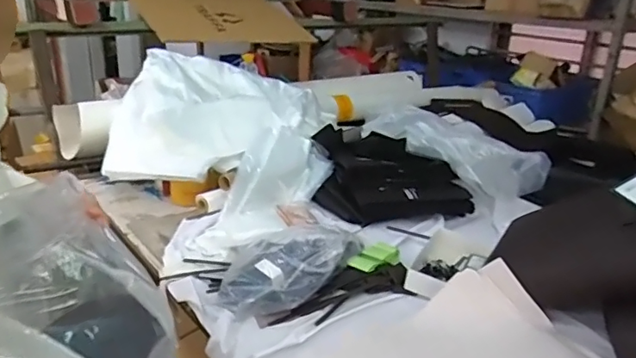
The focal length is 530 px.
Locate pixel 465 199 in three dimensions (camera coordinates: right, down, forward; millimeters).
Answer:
(387, 53, 1378)

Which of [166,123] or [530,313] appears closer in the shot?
[530,313]

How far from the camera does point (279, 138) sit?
4.807 feet

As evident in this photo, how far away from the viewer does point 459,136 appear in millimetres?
1433

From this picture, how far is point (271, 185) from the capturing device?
138.3 cm

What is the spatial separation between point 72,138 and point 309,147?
0.759m

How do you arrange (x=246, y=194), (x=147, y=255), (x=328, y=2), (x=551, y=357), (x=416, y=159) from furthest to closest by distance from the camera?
(x=328, y=2)
(x=416, y=159)
(x=246, y=194)
(x=147, y=255)
(x=551, y=357)

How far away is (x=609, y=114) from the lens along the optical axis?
8.255 ft

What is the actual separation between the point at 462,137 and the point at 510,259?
19.82 inches

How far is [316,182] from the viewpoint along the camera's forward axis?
145.3cm

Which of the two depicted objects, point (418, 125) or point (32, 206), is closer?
point (32, 206)

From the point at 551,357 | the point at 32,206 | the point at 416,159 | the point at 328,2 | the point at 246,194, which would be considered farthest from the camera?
the point at 328,2

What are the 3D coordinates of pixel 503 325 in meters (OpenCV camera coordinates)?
(0.322, 0.255, 0.914)

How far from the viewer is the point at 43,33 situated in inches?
65.21

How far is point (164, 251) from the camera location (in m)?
1.120

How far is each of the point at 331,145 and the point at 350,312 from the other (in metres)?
0.727

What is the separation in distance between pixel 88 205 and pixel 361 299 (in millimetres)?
512

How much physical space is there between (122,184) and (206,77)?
441 mm

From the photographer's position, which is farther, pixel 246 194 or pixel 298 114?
pixel 298 114

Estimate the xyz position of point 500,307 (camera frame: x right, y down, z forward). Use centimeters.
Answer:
(32.0, 22.6, 92.3)

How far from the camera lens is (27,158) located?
223.4 centimetres

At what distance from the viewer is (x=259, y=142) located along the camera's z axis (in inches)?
56.99

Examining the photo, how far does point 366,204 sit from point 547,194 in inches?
22.79
